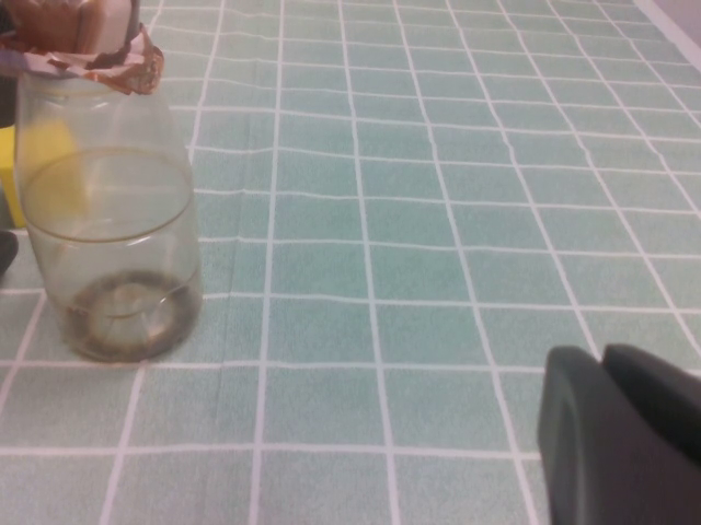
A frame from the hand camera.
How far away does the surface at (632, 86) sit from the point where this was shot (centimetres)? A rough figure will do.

approximately 63 centimetres

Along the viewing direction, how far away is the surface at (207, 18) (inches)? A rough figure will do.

approximately 26 inches

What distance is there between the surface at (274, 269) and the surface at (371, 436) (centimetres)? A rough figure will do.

approximately 12 centimetres

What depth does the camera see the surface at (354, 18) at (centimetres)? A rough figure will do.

approximately 70 centimetres

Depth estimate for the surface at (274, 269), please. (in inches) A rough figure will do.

approximately 14 inches

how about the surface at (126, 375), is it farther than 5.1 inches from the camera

yep

